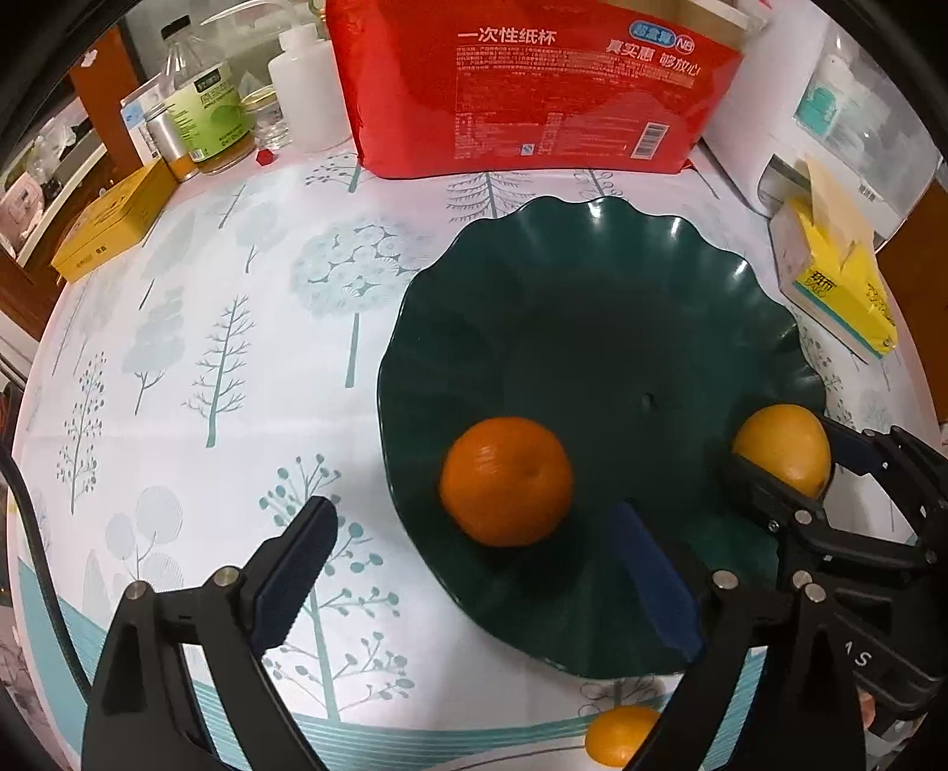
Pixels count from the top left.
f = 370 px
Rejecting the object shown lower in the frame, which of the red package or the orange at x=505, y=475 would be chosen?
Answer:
the red package
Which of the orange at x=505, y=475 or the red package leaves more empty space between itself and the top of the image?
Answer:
the orange
